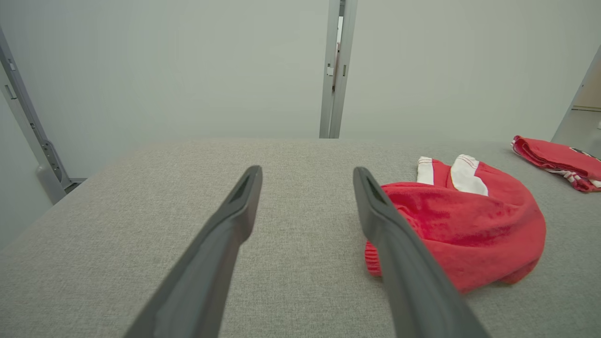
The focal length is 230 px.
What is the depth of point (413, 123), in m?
0.86
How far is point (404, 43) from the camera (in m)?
0.73
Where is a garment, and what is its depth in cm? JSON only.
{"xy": [469, 230], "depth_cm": 20.9}
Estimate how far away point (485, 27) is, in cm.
71.7
